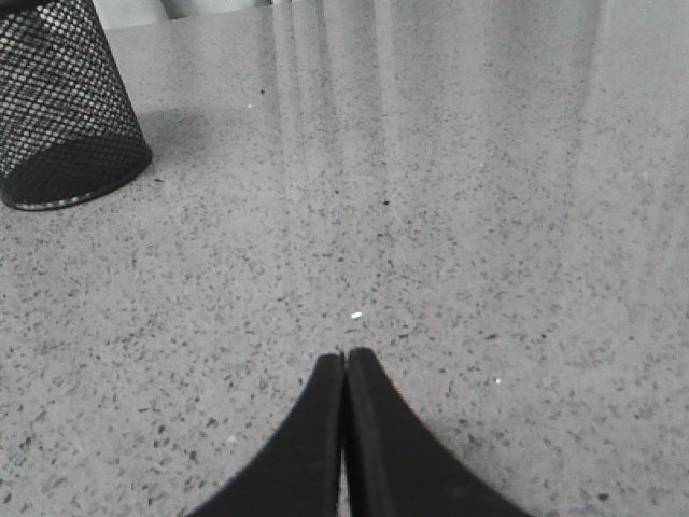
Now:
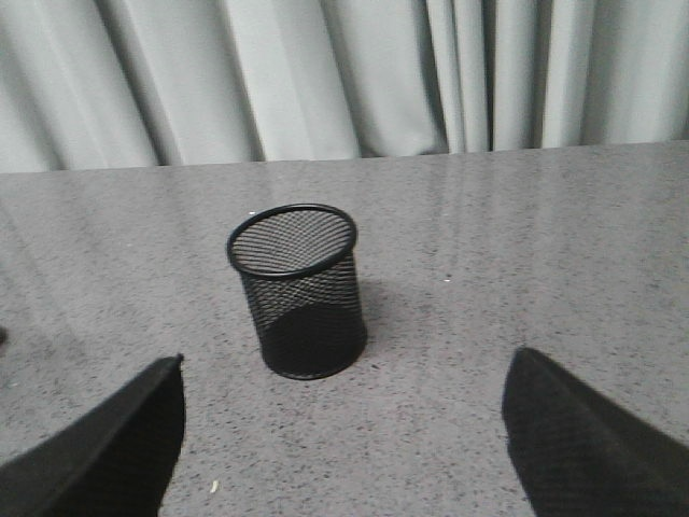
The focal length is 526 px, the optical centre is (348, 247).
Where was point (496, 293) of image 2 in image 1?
[317, 97]
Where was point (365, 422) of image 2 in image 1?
[136, 232]
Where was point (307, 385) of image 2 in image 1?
[60, 213]
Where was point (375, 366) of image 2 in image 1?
[158, 180]
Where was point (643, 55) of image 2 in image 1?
out of view
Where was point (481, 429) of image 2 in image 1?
[290, 209]
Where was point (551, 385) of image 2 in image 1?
on the gripper
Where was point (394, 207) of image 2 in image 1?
[202, 50]
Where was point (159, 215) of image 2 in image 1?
out of view
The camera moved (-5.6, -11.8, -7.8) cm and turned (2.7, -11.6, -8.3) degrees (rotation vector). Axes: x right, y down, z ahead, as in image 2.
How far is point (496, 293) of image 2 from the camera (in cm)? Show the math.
Match in image 1: (317, 97)
Lens distortion: small
Without the rotation = (317, 97) rotated by (-2.7, 11.6, 8.3) degrees = (444, 127)
Disparity in y = 127 − 293 = -166 px
Pixels from centre = 127 − 247 = -120 px
Depth = (focal length × move down − pixels from centre × move ahead) ÷ disparity = (526 × (-11.8) − (-120) × (-7.8)) ÷ (-166) = (-6206.8 − 936) ÷ (-166) = -7142.8 ÷ (-166) = 43.0 cm
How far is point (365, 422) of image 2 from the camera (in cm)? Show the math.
Match in image 1: (136, 232)
Lens distortion: small
Without the rotation = (136, 232) rotated by (-2.7, 11.6, 8.3) degrees = (254, 236)
Disparity in y = 236 − 422 = -186 px
Pixels from centre = 236 − 247 = -11 px
Depth = (focal length × move down − pixels from centre × move ahead) ÷ disparity = (526 × (-11.8) − (-11) × (-7.8)) ÷ (-186) = (-6206.8 − 85.8) ÷ (-186) = -6292.6 ÷ (-186) = 33.8 cm
